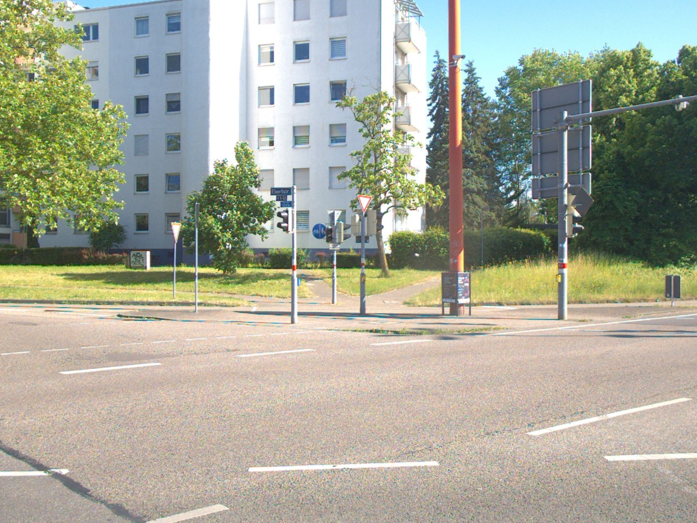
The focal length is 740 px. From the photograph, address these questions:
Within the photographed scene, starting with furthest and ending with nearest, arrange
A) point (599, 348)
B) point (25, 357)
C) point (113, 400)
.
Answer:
point (599, 348) > point (25, 357) > point (113, 400)

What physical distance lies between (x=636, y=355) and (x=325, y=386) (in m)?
6.04

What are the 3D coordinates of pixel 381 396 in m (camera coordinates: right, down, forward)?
(0.40, 1.53, 8.88)

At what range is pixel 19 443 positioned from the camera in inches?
269

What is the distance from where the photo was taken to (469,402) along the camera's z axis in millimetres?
8459

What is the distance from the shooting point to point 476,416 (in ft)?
25.2

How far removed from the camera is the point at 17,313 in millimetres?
23318

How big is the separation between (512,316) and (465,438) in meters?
15.6

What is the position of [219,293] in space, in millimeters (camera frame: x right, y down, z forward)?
(-6095, 1448, 35048)

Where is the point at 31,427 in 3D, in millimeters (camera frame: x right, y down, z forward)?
(-3173, 1586, 7444)

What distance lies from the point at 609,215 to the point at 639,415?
35.5 metres

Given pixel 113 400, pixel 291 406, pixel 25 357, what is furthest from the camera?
pixel 25 357

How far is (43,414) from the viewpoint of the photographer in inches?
323

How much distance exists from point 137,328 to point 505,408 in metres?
12.1

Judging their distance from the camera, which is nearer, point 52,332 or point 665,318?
point 52,332

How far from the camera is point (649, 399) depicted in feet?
28.1

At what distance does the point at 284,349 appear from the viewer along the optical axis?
13.9m

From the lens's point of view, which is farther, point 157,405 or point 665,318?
point 665,318

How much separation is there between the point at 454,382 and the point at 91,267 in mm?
44604

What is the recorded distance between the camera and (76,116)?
32.1 meters

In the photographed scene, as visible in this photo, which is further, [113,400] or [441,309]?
[441,309]

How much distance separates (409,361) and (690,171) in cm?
3262

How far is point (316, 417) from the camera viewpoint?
7.64 metres
